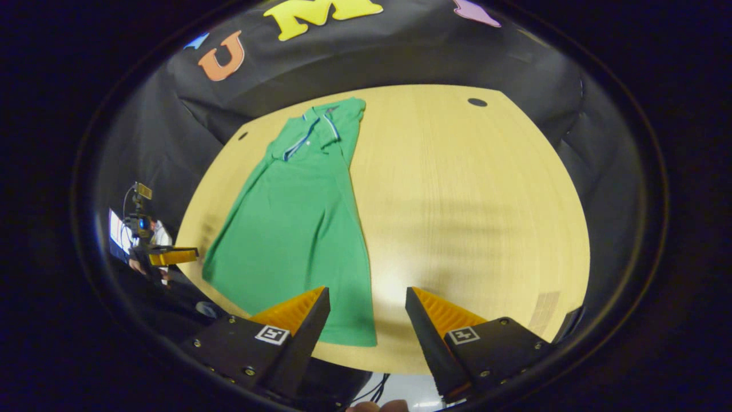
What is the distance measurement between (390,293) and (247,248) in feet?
0.841

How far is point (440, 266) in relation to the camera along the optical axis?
19.7cm

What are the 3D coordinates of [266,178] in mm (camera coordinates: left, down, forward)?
(216, -80, 349)

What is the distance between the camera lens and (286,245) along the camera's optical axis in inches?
10.20

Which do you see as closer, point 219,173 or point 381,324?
point 381,324

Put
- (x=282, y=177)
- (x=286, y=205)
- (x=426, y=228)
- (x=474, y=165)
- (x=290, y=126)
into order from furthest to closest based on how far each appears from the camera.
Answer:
(x=290, y=126) > (x=282, y=177) > (x=286, y=205) > (x=474, y=165) > (x=426, y=228)

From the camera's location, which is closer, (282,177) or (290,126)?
(282,177)

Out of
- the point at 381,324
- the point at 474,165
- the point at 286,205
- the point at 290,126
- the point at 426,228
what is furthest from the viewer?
the point at 290,126

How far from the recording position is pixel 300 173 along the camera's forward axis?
329mm

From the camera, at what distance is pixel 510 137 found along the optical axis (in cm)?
25.5

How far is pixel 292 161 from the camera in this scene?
35.4 centimetres

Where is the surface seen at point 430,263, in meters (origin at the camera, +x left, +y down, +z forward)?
(-0.075, 0.070, 0.201)

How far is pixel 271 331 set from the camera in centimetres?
6.3

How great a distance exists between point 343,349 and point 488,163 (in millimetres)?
373

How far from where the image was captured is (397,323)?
175 millimetres

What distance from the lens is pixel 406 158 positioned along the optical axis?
28.7 cm

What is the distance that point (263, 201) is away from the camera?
31.6cm

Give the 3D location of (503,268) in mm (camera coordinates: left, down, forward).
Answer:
(-168, 79, 171)

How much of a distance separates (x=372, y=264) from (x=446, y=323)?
0.142 m

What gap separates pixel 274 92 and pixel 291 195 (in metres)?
0.575

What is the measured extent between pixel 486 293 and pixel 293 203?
0.323 meters

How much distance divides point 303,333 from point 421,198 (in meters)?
0.224

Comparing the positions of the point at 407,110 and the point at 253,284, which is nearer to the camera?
the point at 253,284
